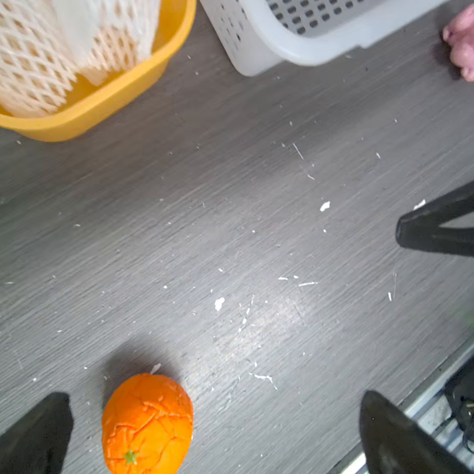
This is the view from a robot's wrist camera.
Which border of the frame, right or left, lies furthest from the yellow tub seen at <93, 101>?
Answer:
right
If I flick the yellow tub seen at <93, 101> sideways toward whichever left-or-right border of the image is closest, does it go right or left?
Answer:
left
Suppose you trimmed away the right half of the picture. Would most of the orange seen at <147, 420> remain?
Answer:
yes
Suppose a robot drags the orange seen at <147, 420> a little to the right. Relative to the image, is that away from the centre or toward the centre?
Answer:
toward the centre
